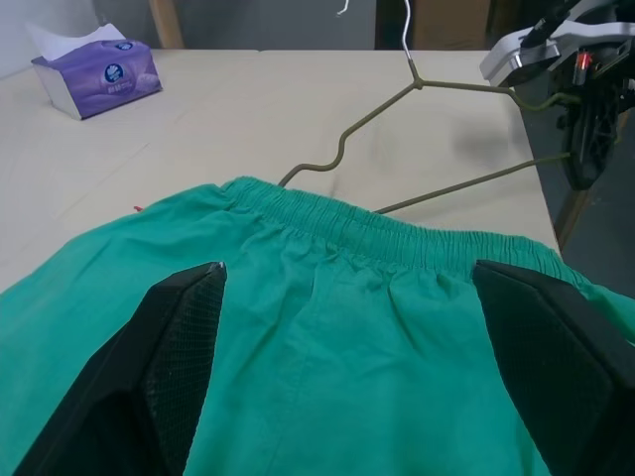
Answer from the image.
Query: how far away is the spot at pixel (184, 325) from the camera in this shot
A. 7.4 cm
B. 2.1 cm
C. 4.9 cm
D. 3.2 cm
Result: A.
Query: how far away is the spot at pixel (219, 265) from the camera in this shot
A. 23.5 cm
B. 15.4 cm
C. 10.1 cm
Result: C.
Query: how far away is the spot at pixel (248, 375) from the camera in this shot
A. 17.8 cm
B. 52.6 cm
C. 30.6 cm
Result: A.
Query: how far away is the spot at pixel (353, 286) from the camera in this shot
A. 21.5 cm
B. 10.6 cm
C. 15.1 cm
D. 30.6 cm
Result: A.
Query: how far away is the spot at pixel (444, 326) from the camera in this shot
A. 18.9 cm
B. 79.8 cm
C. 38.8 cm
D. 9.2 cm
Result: A.
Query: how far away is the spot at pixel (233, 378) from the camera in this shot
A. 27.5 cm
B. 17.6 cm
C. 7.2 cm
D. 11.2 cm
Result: B.
